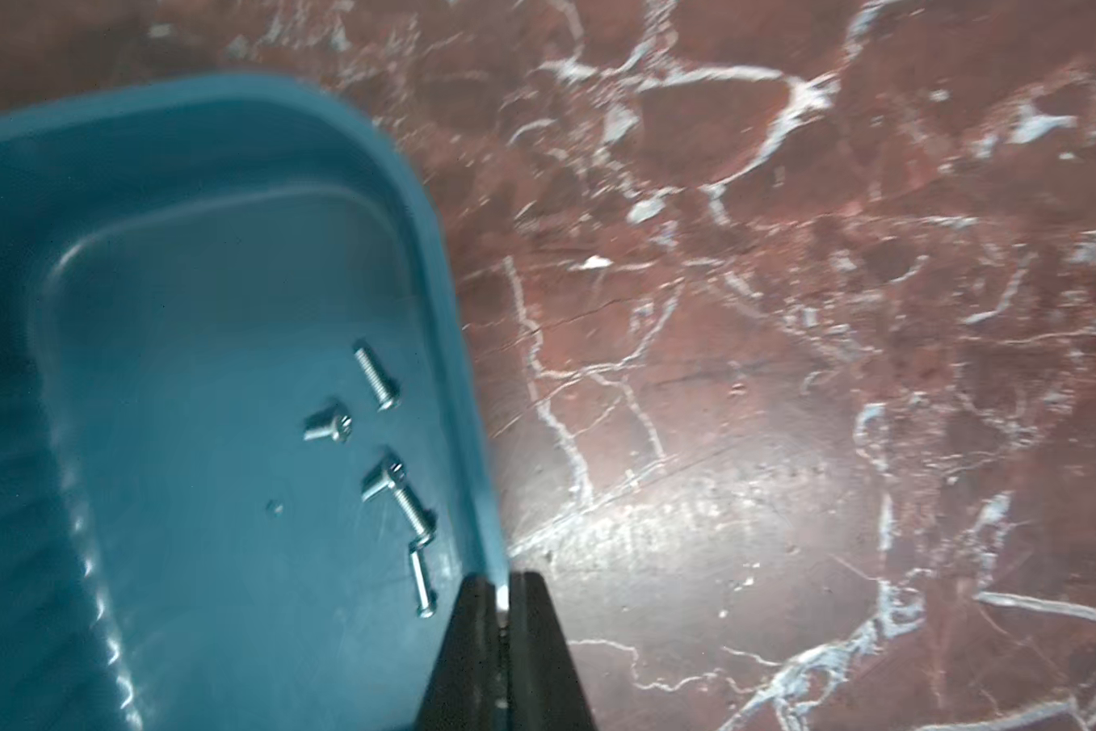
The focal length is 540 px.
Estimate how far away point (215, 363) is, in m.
0.195
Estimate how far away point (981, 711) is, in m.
0.217
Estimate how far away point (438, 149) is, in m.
0.200
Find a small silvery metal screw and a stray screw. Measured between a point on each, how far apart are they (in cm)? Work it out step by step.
Small silvery metal screw: at (384, 388), depth ≈ 19.6 cm
Stray screw: at (384, 479), depth ≈ 19.8 cm
Gap in the image plane ≈ 3.2 cm
Depth gap = 19.8 - 19.6 = 0.2 cm
Total distance = sqrt(gap in the image plane^2 + depth gap^2) = sqrt(3.2^2 + 0.2^2) = 3.2 cm
